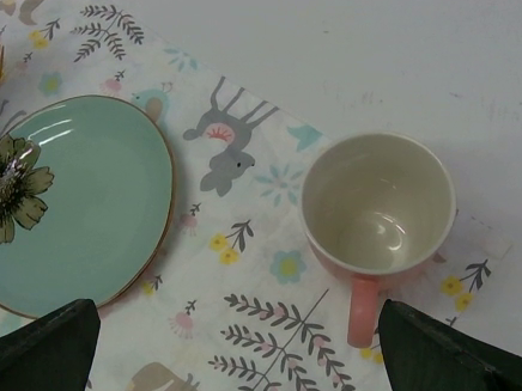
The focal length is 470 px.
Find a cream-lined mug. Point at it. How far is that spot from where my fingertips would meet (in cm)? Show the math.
Where the fingertips would meet: pixel (235, 309), depth ≈ 14.9 cm
Cream-lined mug: pixel (378, 194), depth ≈ 31.6 cm
Ahead = object depth - fingertip depth = 31.6 - 14.9 = 16.7 cm
Right of the fingertips ≈ 9.6 cm
Down from the fingertips ≈ -5.4 cm
Straight-line distance = √(ahead² + right² + down²) = √(16.7² + 9.6² + (-5.4)²) = 20.0 cm
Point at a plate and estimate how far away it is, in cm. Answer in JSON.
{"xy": [70, 202], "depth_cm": 40.8}
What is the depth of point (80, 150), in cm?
41.9
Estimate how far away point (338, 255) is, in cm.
34.0
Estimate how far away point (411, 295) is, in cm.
32.4
